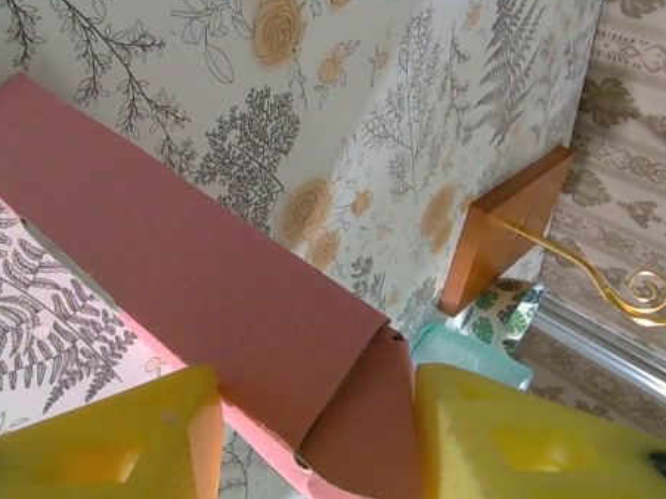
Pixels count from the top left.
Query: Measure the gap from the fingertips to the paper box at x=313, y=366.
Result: Roughly 0.4 cm.
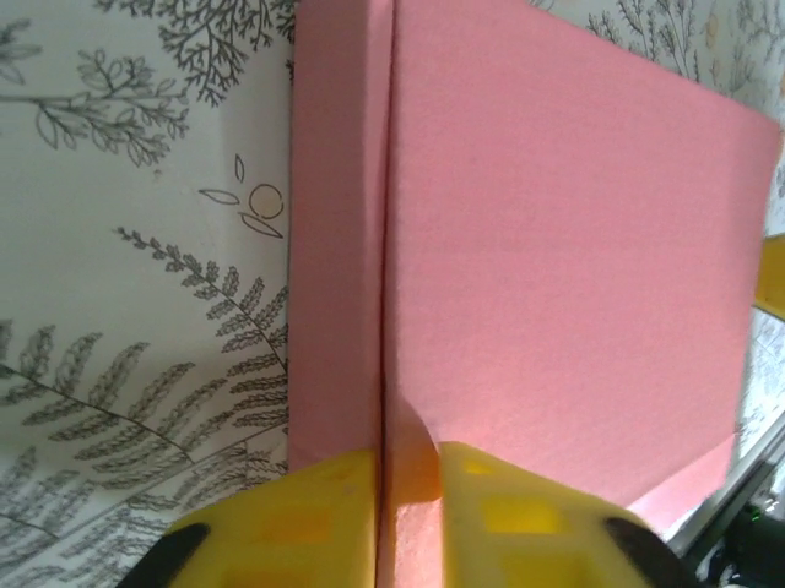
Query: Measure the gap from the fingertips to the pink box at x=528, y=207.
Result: Roughly 5.9 cm.
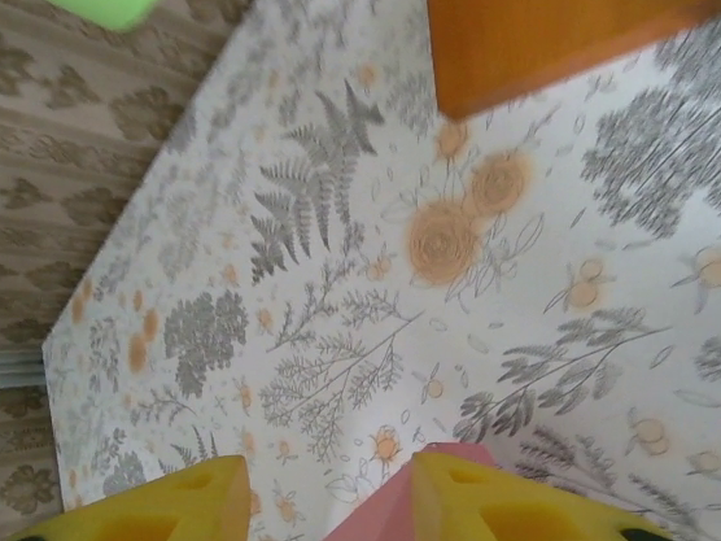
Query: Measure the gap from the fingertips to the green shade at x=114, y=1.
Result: Roughly 14.3 cm.
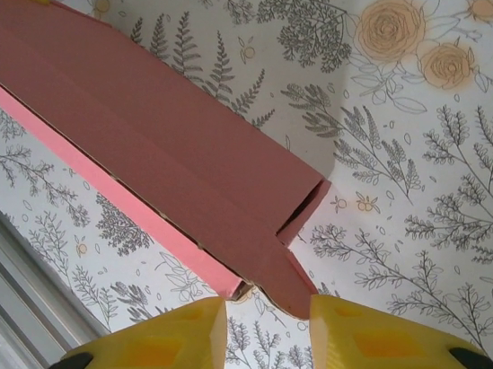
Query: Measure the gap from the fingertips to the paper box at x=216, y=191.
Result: Roughly 4.4 cm.
